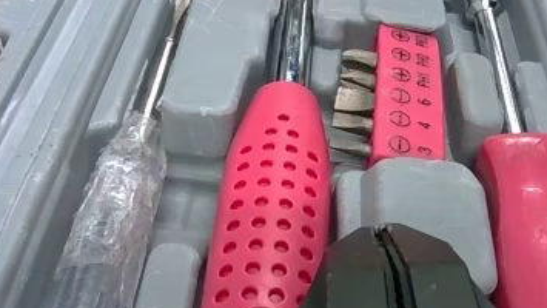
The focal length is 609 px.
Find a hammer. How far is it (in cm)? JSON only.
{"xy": [265, 225], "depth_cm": 10.4}
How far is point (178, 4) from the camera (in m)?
0.147
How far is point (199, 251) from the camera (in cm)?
10.8
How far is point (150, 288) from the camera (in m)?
0.100
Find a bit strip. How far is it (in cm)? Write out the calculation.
Location: (385, 94)
Edge pixels: (336, 97), (442, 90)
Size in the image = sqrt((442 - 336)^2 + (97 - 90)^2) = 106 px
True size: about 2.4 cm
Distance = focal length * true size / size in the image = 609 * 2.4 / 106 = 13.8 cm
